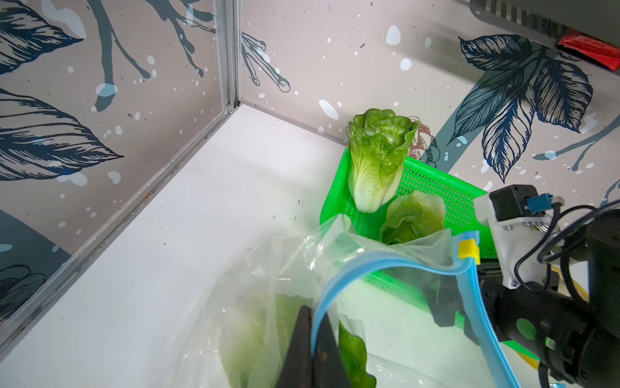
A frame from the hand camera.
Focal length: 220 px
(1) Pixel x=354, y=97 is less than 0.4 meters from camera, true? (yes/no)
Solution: No.
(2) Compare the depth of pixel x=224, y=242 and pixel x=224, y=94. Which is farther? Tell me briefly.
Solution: My answer is pixel x=224, y=94.
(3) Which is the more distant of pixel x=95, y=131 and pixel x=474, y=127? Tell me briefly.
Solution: Pixel x=474, y=127, it's more distant.
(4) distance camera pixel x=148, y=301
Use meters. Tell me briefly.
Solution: I'd estimate 0.294 meters.
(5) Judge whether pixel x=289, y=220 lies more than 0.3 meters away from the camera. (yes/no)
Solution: Yes.
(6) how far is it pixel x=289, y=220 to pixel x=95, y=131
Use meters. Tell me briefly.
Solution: My estimate is 0.320 meters.
